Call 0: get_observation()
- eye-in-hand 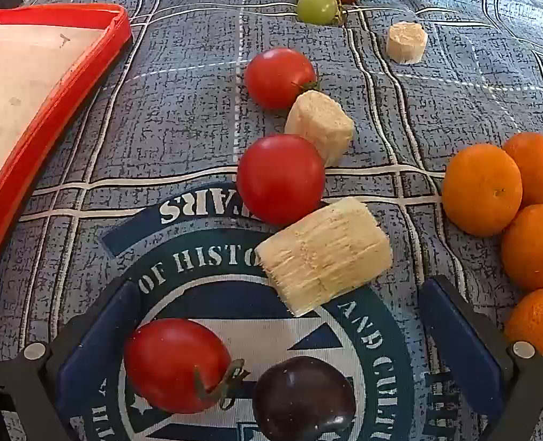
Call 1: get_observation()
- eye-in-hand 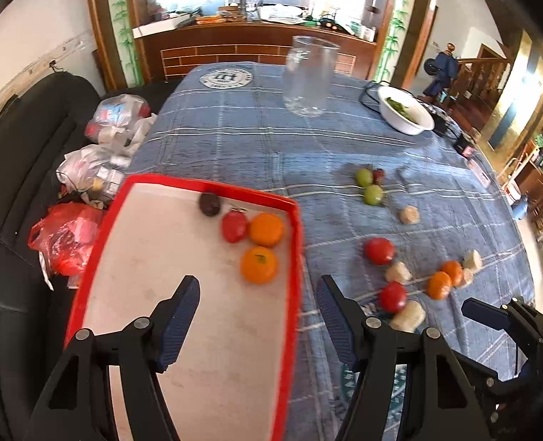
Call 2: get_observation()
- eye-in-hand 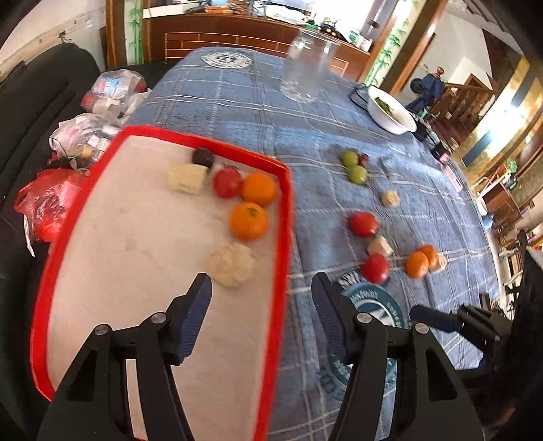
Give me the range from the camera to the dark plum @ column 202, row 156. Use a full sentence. The dark plum @ column 202, row 156 lies at roughly 204 mm from the camera.
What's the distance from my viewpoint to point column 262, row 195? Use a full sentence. The estimated depth of point column 262, row 195 from the camera is 203 mm.
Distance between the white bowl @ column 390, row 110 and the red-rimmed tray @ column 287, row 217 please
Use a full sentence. The real-world distance between the white bowl @ column 390, row 110 and the red-rimmed tray @ column 287, row 217 is approximately 429 mm.
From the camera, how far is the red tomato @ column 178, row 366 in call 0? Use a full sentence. The z-distance from the camera to the red tomato @ column 178, row 366 in call 0 is 82 mm.
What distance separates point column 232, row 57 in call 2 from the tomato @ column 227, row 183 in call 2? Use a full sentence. Point column 232, row 57 in call 2 and the tomato @ column 227, row 183 in call 2 sit about 428 mm from each other.
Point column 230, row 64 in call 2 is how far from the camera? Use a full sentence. Point column 230, row 64 in call 2 is at a depth of 385 mm.
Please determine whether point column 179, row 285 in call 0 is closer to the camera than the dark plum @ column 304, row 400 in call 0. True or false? False
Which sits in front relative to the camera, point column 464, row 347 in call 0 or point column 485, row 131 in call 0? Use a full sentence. Looking at point column 464, row 347 in call 0 and point column 485, row 131 in call 0, what sits nearer the lens is point column 464, row 347 in call 0.
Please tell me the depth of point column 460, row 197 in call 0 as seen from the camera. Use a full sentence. The z-distance from the camera to point column 460, row 197 in call 0 is 108 mm.
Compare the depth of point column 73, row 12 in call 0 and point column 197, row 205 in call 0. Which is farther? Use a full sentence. Measured from the camera, the farther of point column 73, row 12 in call 0 and point column 197, row 205 in call 0 is point column 73, row 12 in call 0.
